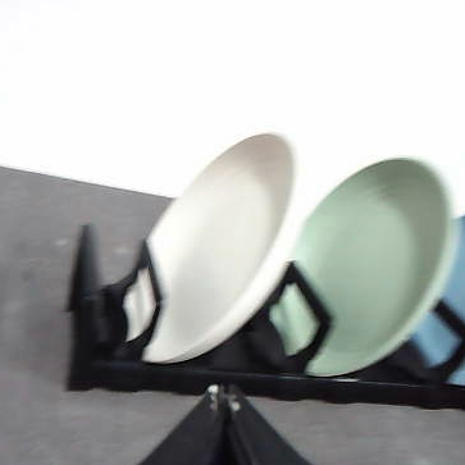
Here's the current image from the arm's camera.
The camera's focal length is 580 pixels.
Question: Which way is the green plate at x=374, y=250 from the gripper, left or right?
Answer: Right, no doubt.

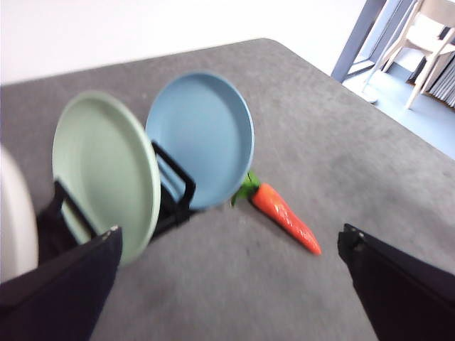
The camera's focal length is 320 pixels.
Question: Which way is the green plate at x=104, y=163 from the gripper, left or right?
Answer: Left, no doubt.

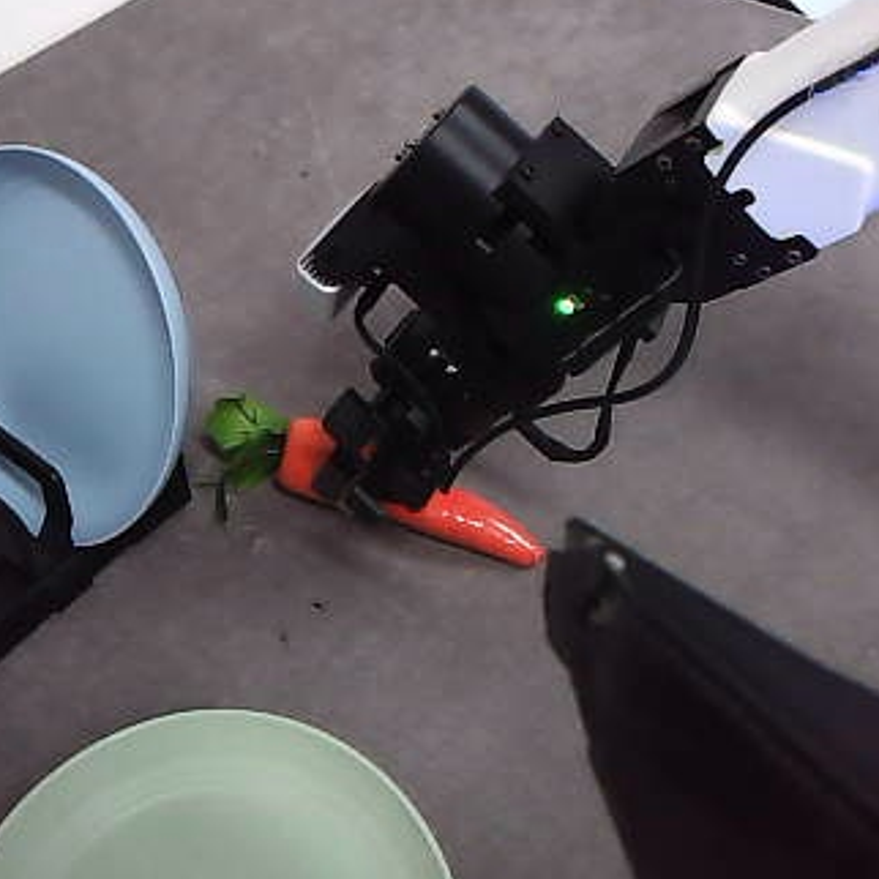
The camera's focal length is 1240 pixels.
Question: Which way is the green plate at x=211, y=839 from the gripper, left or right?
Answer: Left, no doubt.

